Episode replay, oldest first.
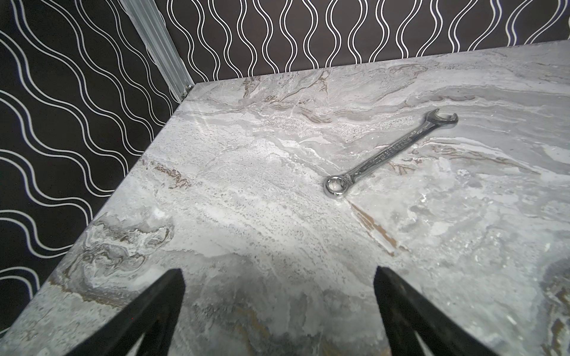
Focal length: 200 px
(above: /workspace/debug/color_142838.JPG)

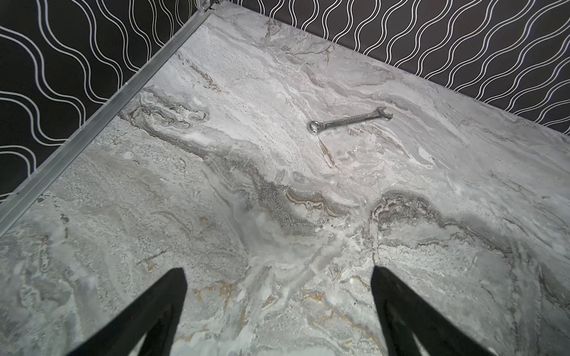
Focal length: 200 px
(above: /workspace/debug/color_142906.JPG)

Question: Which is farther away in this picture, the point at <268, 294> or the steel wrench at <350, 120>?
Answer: The steel wrench at <350, 120>

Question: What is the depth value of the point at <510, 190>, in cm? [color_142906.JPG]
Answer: Around 35 cm

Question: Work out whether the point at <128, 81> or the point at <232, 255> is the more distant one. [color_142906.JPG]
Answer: The point at <128, 81>

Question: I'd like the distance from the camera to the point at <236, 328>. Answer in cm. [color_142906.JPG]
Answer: Around 19 cm

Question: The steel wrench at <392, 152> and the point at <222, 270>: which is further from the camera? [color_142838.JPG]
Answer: The steel wrench at <392, 152>

